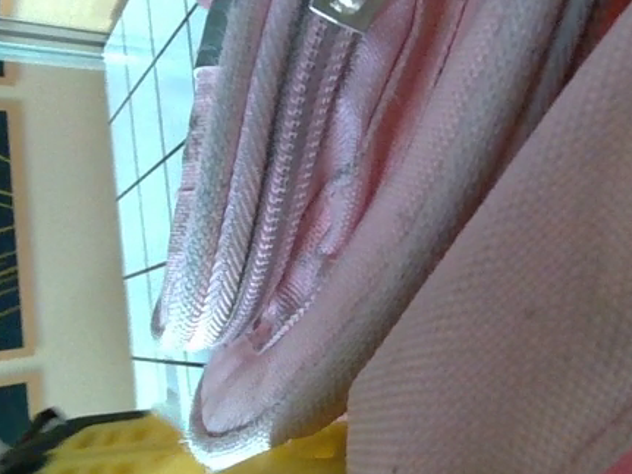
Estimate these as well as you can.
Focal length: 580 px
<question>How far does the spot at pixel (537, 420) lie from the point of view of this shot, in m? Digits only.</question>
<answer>0.062</answer>
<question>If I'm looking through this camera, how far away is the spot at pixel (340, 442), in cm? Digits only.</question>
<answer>8.2</answer>
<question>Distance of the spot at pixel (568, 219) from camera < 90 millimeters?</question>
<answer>yep</answer>
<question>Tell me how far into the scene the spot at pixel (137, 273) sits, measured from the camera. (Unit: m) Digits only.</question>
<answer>0.698</answer>
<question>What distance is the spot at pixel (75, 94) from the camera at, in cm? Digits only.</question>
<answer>81.4</answer>
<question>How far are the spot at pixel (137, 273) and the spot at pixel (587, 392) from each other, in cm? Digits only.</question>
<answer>68.0</answer>
